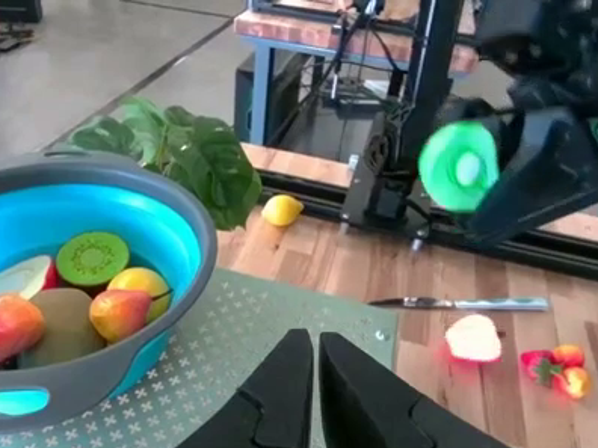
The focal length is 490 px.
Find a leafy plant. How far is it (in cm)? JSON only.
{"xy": [181, 144], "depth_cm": 42.8}
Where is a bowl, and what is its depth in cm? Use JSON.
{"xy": [0, 217], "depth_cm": 34.0}
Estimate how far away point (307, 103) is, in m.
2.709
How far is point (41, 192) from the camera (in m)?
0.351
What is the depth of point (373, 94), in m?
2.762
